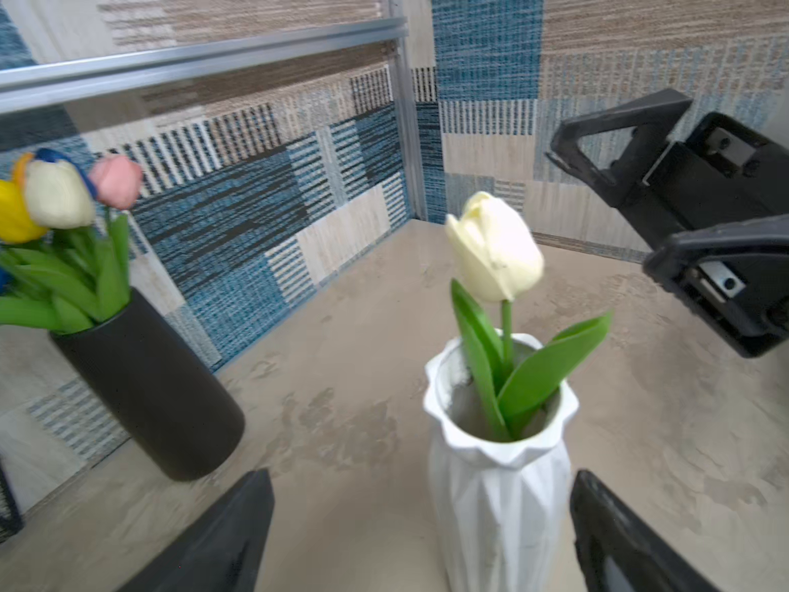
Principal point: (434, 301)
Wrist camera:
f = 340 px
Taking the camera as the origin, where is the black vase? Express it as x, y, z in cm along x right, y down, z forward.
[-26.5, 5.4, 31.6]
